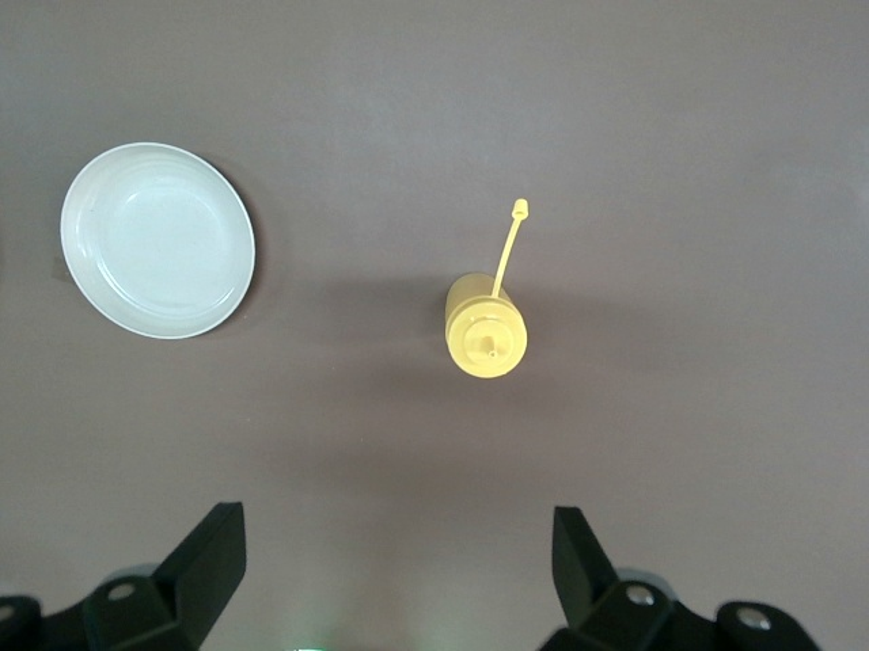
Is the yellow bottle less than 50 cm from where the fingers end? Yep.
